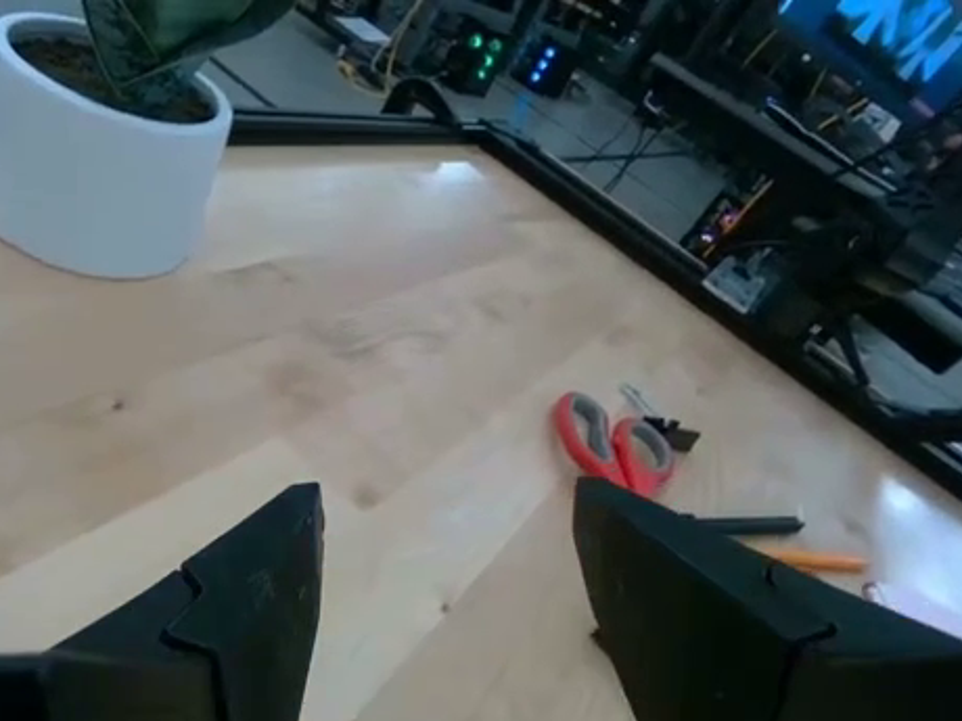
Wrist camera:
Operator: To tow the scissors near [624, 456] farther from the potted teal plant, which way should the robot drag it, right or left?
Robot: Right.
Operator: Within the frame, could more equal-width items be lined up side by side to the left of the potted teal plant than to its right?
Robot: No.
